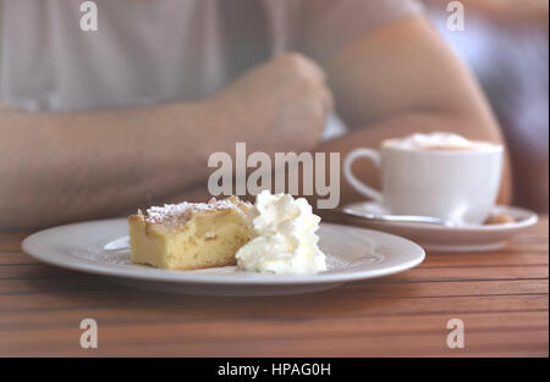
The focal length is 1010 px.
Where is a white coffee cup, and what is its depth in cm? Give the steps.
Location: (434, 181)
Edge pixels: (344, 172), (499, 184)
Apparent span = sqrt((499 - 344)^2 + (184 - 172)^2) = 155 px
Physical span ≈ 12.3 cm
Depth = focal length * physical span / apparent span = 1010 * 12.3 / 155 = 80.1 cm
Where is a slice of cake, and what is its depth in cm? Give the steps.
Location: (190, 234)
Edge pixels: (130, 242), (247, 227)
Apparent span = sqrt((247 - 130)^2 + (242 - 227)^2) = 118 px
Physical span ≈ 7.4 cm
Depth = focal length * physical span / apparent span = 1010 * 7.4 / 118 = 63.3 cm
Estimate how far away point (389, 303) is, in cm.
60.6
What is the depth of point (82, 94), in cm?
102.9
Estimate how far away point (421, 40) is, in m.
1.10
